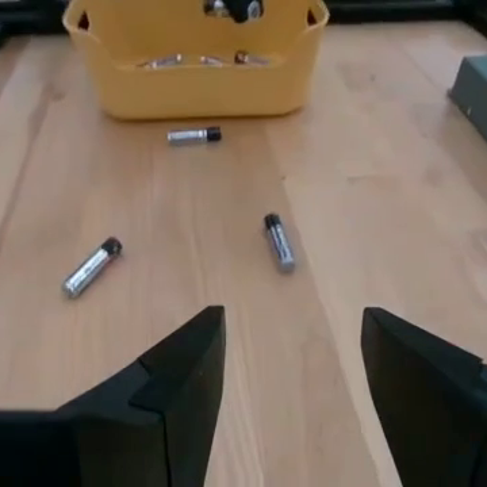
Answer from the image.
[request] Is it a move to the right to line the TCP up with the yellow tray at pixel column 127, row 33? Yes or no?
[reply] no
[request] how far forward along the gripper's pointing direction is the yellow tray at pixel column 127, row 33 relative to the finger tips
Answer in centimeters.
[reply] 36.9
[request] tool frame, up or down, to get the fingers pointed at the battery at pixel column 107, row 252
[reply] down
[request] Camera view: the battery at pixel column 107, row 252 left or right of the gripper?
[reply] left
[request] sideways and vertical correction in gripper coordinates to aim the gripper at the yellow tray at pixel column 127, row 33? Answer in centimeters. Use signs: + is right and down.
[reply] -13.5, -10.1
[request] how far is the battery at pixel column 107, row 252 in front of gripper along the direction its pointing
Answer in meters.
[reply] 0.144
